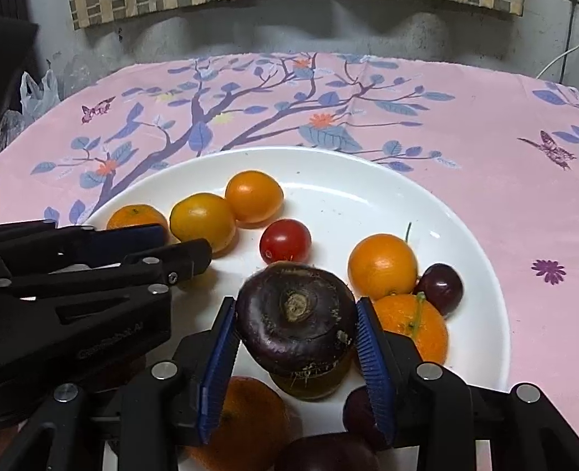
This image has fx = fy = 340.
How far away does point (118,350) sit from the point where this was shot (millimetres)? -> Roughly 85 millimetres from the viewpoint.
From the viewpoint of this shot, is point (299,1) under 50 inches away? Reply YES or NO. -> YES.
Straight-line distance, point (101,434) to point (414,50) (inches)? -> About 40.7 inches.
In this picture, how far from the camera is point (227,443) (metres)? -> About 0.107 metres.
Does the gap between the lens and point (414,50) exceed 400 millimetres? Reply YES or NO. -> YES.
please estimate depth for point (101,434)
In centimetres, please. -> The depth is 6.4 centimetres.
